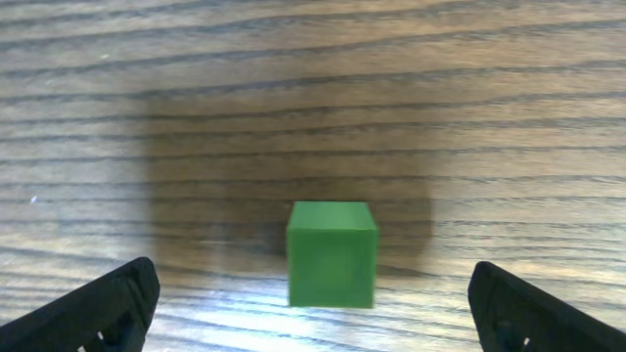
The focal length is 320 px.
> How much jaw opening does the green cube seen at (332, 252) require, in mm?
27 millimetres
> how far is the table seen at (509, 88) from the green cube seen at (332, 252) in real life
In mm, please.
86 millimetres
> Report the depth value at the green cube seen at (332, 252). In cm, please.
9.7 centimetres
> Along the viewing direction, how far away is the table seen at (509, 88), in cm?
11.3 centimetres
